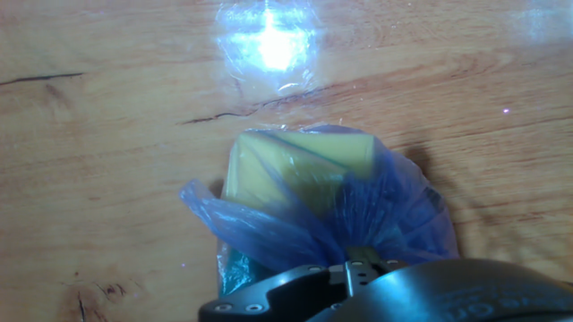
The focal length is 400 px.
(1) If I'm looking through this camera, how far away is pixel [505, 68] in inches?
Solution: 16.3 in
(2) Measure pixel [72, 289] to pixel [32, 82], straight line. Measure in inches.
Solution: 8.7 in
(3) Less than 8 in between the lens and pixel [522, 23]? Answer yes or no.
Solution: no
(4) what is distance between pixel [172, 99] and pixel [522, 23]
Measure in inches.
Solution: 14.1 in
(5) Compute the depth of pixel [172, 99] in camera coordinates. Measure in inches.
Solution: 16.1 in
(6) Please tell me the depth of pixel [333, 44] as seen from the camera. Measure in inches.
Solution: 15.9 in
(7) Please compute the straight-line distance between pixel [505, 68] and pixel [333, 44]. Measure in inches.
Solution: 7.0 in
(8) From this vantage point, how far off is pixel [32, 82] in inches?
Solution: 15.9 in
